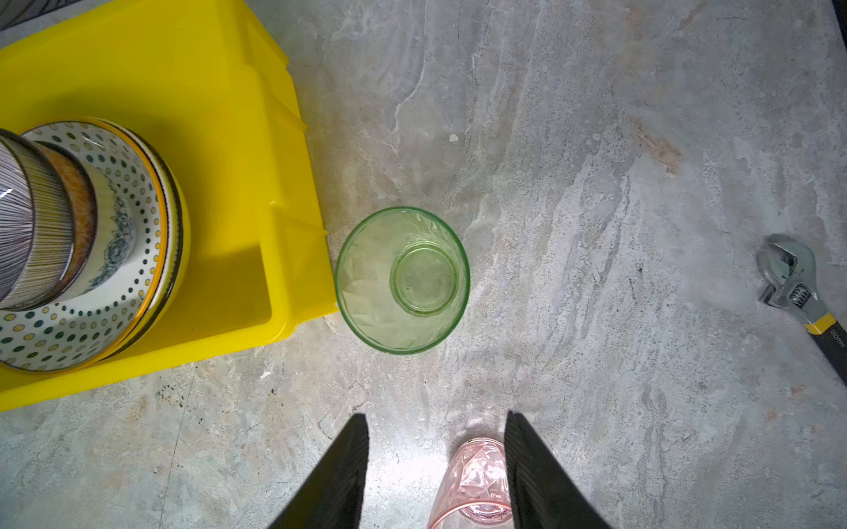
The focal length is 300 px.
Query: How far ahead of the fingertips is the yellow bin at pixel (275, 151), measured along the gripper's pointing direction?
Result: That'd be 136 mm.
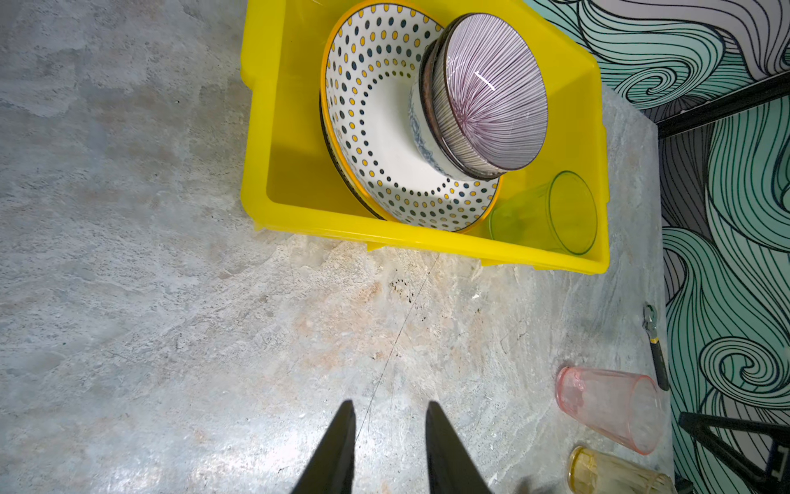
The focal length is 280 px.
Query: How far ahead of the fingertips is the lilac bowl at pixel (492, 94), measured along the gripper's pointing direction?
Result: That'd be 228 mm.
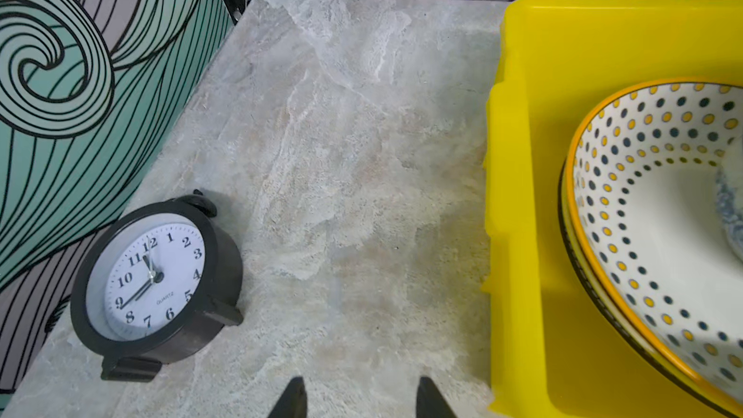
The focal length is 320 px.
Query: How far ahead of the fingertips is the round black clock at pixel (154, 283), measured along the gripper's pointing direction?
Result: That'd be 122 mm.
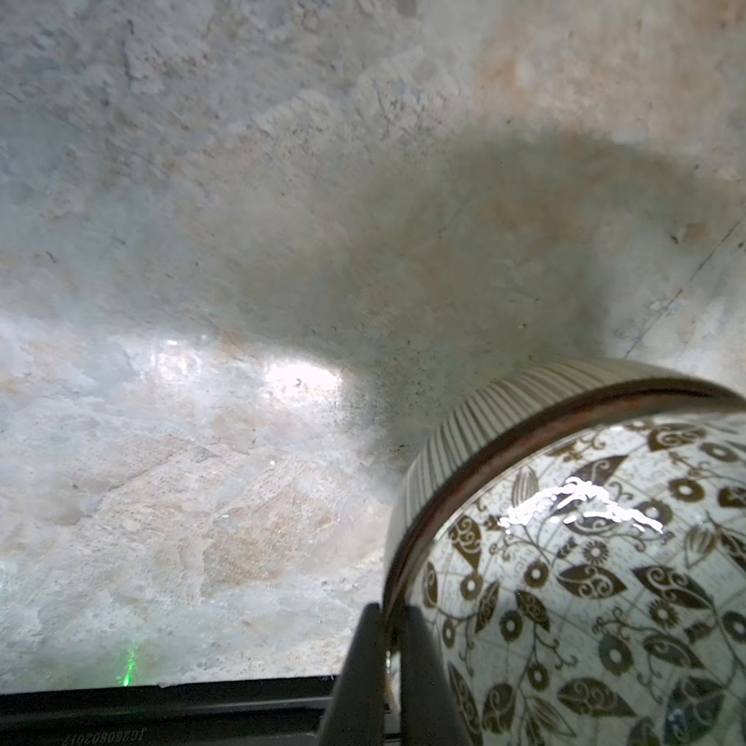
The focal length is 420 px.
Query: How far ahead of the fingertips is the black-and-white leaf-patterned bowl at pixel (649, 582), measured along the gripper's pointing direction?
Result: That'd be 34 mm.
